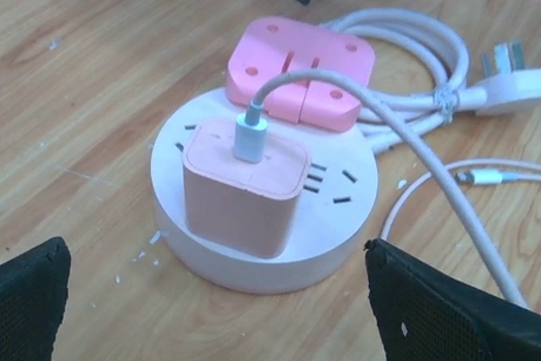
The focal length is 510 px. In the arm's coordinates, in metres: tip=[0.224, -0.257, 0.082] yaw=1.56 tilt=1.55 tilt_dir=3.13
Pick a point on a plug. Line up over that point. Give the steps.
Plug: pixel (242, 194)
Spot straight below the gripper: (216, 343)
Gap right in the image ≈ 0.009 m
Gap up in the image ≈ 0.024 m
Image right, in the arm's axes = (cos(yaw), sin(yaw)) = (cos(1.56), sin(1.56)) = (0.011, 1.000)
Image up, in the arm's axes = (-sin(yaw), cos(yaw)) = (-1.000, 0.011)
Move = gap right × image right + gap up × image up = 0.009 × (0.011, 1.000) + 0.024 × (-1.000, 0.011) = (-0.024, 0.009) m
Goal = tip + move = (0.224, -0.257) + (-0.024, 0.009) = (0.200, -0.248) m
Length of the move = √((-0.024)² + 0.009²) = 0.026 m
Lined up already (within 0.02 m)? 0.026 ≥ 0.02, so no
